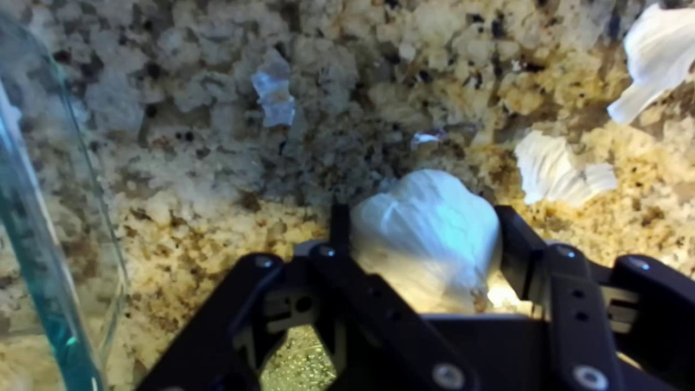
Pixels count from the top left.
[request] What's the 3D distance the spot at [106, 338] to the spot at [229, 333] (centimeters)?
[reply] 12.4
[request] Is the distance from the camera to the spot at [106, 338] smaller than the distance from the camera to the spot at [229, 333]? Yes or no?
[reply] no
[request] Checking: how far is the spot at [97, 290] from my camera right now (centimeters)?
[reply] 17.1
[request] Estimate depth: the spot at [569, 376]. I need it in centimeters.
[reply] 7.0
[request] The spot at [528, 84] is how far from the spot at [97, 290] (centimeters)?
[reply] 20.0
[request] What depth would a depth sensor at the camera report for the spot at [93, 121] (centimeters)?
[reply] 15.7
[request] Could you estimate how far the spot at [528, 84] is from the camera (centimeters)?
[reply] 16.3
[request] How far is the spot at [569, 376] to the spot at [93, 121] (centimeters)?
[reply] 17.5
